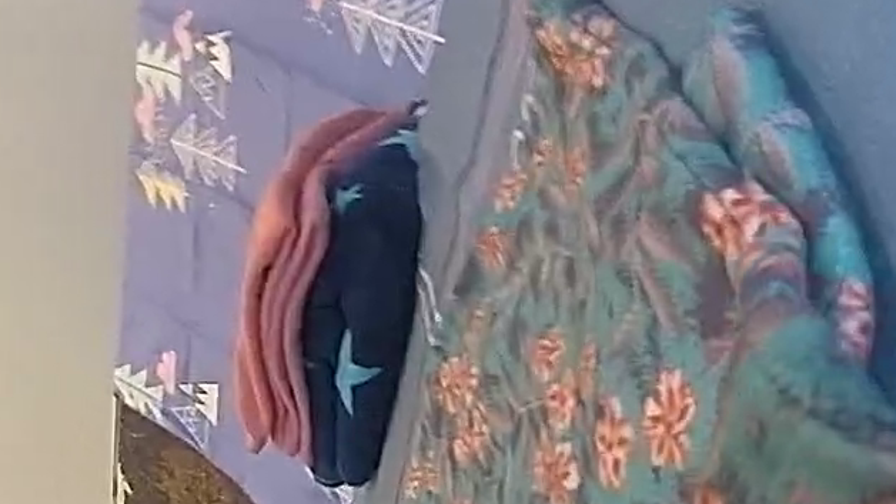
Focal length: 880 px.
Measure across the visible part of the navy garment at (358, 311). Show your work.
True size: about 22.5 cm
Endpoints: (345, 484), (372, 150)
Size in pixels = sqrt((372 - 345)^2 + (484 - 150)^2) = 335 px
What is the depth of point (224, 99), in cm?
119.4
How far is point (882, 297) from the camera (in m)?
0.128
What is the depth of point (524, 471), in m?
0.274
